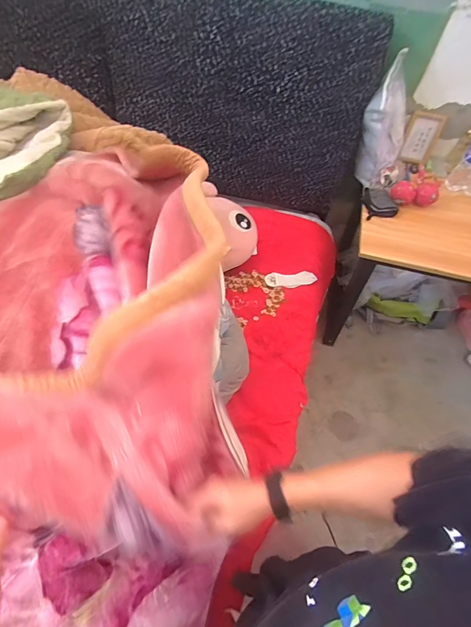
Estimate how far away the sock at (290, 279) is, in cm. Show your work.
Endpoints: (264, 281), (317, 279)
Real size: about 19.8 cm
Size in pixels = sqrt((317 - 264)^2 + (281 - 279)^2) = 53 px
Focal length: about 340 px
Distance from the camera = focal length * real size / size in pixels = 340 * 19.8 / 53 = 127.0 cm
